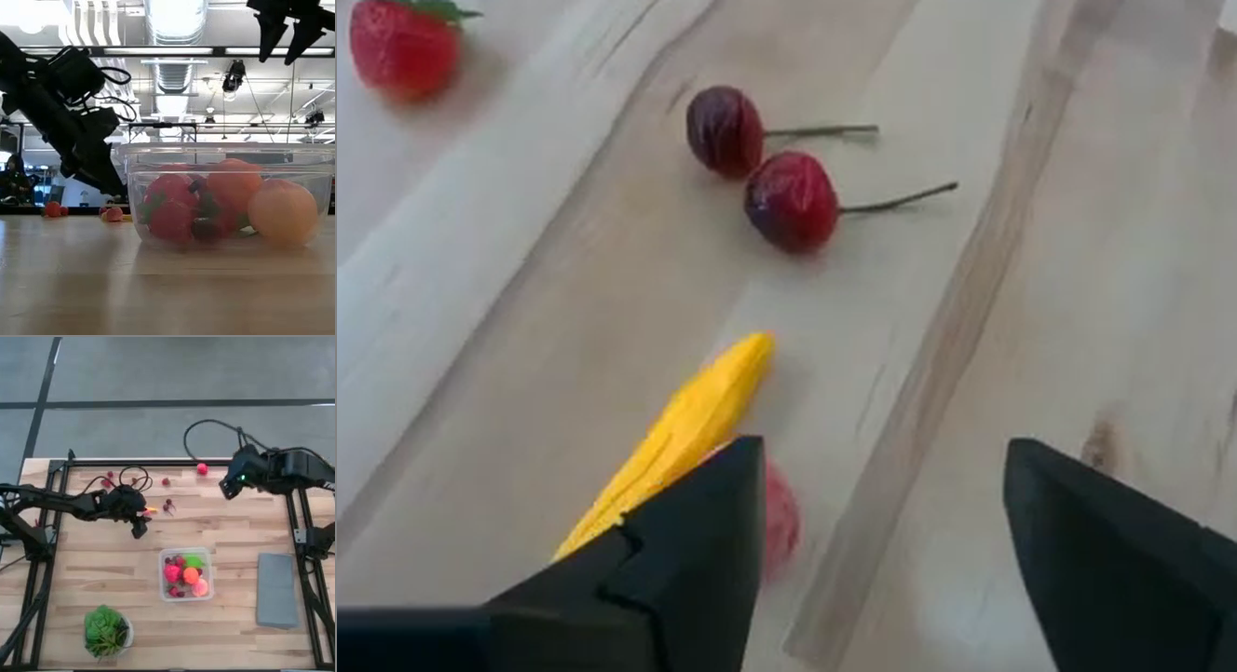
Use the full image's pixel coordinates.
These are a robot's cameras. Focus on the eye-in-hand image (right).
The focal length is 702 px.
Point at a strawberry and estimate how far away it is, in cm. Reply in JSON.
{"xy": [403, 45], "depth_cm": 17.4}
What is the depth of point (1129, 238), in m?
0.186
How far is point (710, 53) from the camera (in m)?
0.200
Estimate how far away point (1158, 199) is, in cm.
19.1
